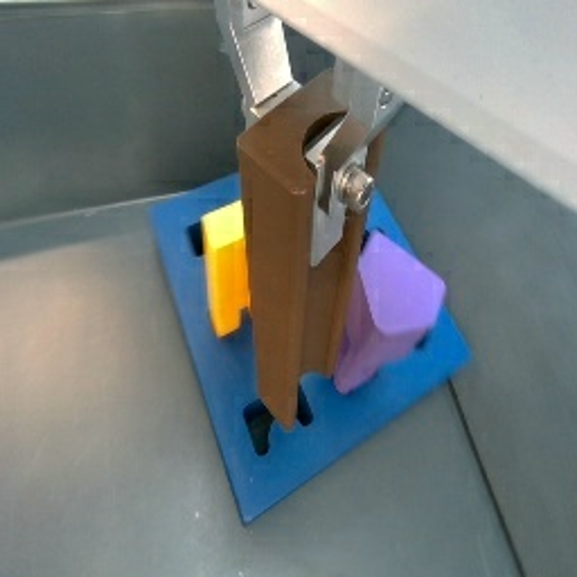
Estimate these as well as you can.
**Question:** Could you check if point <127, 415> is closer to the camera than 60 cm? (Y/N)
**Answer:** Y

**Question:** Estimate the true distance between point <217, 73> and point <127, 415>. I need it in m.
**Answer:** Straight line: 0.265 m.

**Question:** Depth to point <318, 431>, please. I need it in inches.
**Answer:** 11.0 in.

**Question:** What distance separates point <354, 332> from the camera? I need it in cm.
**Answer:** About 23.4 cm from the camera.

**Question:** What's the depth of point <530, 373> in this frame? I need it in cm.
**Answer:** Roughly 31.5 cm from the viewpoint.

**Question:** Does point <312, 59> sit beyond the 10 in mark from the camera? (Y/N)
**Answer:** Y

